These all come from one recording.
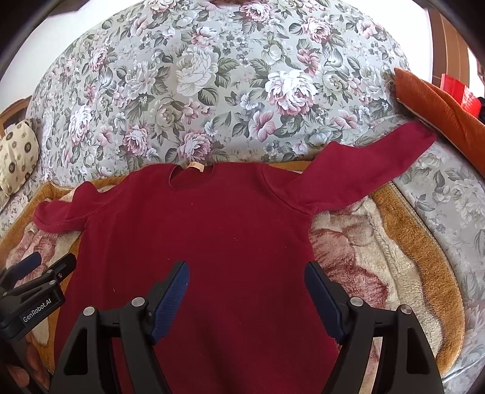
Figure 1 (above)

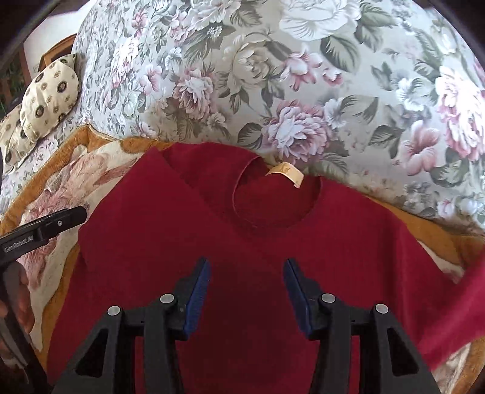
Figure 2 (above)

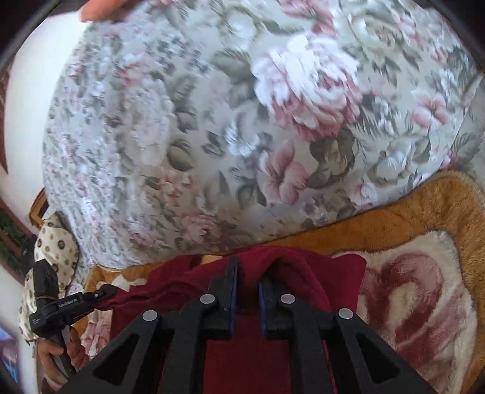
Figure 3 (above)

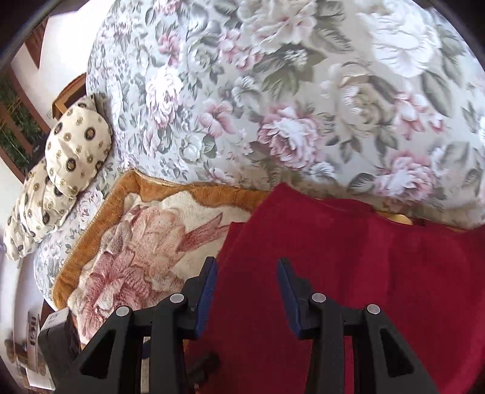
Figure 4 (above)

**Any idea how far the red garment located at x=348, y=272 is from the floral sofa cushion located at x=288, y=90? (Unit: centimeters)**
approx. 20.1 centimeters

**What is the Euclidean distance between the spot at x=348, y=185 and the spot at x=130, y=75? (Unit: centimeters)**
approx. 47.6 centimeters

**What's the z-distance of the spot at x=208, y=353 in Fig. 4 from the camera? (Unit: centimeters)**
approx. 13.1 centimeters

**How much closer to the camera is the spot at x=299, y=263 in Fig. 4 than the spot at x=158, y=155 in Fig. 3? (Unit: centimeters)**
7.9 centimeters

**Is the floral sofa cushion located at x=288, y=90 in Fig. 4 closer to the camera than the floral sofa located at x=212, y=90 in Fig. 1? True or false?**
true

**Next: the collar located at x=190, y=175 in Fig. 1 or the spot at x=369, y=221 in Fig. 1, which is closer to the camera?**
the spot at x=369, y=221 in Fig. 1

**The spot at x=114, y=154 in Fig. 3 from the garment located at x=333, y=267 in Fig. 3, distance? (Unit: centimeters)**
approx. 38.2 centimeters

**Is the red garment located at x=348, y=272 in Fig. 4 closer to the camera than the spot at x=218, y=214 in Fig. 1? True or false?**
true

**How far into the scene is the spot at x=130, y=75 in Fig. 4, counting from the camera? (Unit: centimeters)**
approx. 27.1 centimeters

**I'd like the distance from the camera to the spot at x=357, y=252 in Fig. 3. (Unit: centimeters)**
approx. 17.4 centimeters

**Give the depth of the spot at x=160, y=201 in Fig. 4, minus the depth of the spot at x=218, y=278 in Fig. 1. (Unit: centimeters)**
20.6 centimeters

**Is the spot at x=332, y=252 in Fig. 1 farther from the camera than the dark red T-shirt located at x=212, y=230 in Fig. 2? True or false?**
true

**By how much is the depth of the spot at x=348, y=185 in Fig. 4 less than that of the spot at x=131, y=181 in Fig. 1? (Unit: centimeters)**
13.3 centimeters

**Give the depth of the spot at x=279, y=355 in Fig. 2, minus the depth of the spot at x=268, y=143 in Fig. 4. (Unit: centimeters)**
-12.2 centimeters

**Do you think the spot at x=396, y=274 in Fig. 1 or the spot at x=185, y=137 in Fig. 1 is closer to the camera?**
the spot at x=396, y=274 in Fig. 1

